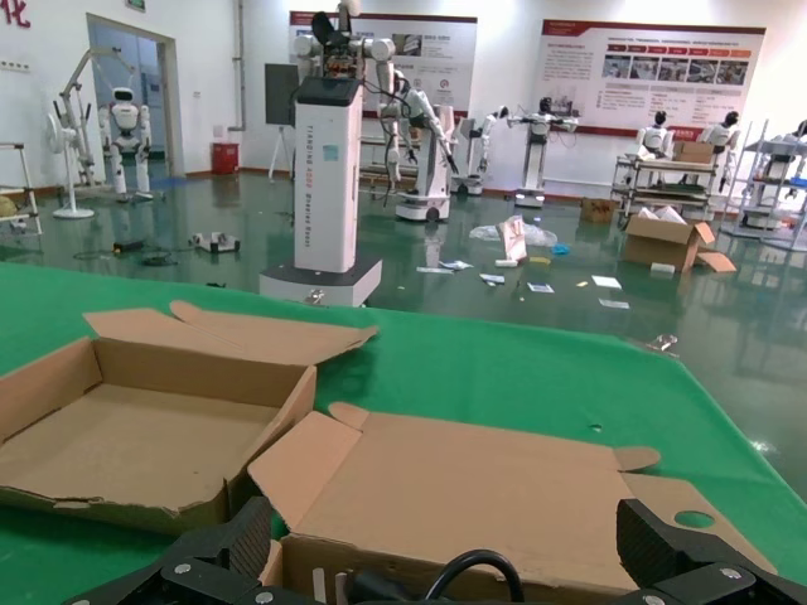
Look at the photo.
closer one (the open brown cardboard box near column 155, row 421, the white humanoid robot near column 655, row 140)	the open brown cardboard box
